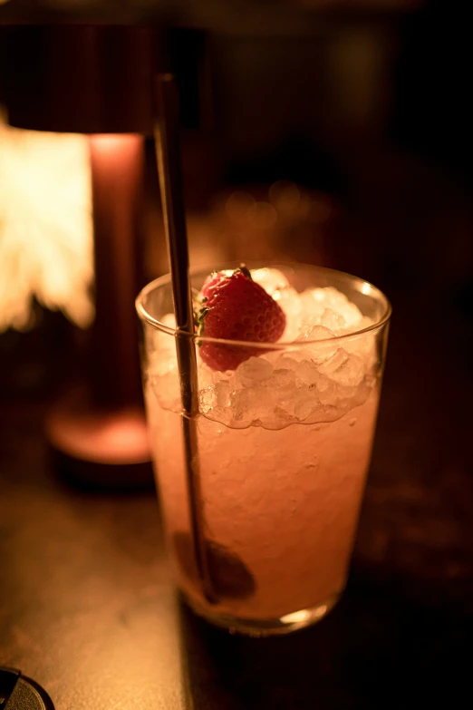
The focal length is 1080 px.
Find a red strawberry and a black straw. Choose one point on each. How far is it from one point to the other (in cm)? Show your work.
Red strawberry: pixel (236, 317), depth: about 37.0 cm
Black straw: pixel (180, 306), depth: about 35.6 cm
Gap in the image plane: about 1.9 cm
Depth gap = 37.0 - 35.6 = 1.4 cm
Total distance = sqrt(gap in the image plane^2 + depth gap^2) = sqrt(1.9^2 + 1.4^2) = 2.4 cm
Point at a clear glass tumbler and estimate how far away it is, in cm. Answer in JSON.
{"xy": [270, 450], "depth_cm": 37.0}
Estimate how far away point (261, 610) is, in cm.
39.7
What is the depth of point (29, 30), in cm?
40.9
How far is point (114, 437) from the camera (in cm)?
48.5
